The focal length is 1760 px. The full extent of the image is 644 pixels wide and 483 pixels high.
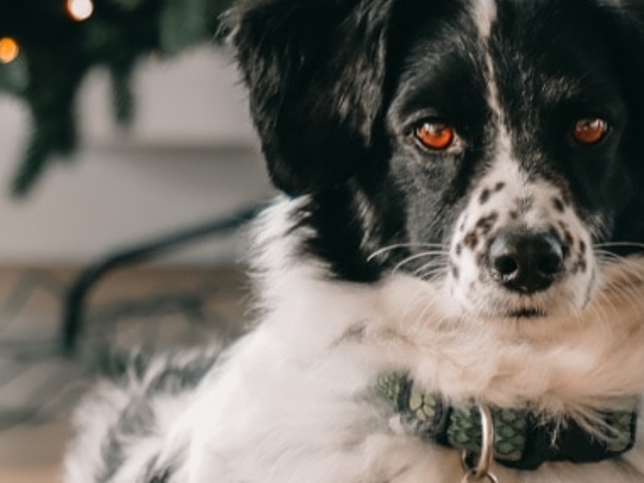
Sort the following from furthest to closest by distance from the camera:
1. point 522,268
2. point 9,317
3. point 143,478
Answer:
point 9,317 > point 143,478 > point 522,268

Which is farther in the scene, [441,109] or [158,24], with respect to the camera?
[158,24]

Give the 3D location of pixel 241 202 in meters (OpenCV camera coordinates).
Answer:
(-0.21, -0.10, 4.59)

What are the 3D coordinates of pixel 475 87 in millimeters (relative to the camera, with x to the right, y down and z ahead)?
(139, -139, 1580)

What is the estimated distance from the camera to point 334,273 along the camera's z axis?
5.44ft

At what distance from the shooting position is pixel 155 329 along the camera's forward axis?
3.97 meters

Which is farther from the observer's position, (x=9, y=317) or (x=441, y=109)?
(x=9, y=317)

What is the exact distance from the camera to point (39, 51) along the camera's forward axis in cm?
302

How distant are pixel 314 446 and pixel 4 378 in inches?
84.0

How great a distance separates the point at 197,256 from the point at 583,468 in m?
3.11

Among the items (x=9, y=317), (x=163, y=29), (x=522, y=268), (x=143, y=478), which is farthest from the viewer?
(x=9, y=317)

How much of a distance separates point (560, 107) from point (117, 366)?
1905 mm

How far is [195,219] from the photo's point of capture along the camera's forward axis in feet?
15.1

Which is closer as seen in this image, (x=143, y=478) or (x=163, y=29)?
(x=143, y=478)

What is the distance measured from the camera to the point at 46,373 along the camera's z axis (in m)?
3.66

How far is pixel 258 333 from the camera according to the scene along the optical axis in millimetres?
1752

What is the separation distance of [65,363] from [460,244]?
7.43 feet

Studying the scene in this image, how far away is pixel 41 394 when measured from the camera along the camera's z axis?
11.5 feet

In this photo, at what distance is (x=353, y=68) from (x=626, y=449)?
0.44m

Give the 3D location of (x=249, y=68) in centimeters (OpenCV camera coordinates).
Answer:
(-7, -16, 166)

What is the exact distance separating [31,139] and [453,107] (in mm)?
1771

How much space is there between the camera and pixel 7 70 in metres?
2.99

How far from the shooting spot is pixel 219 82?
4.42 meters
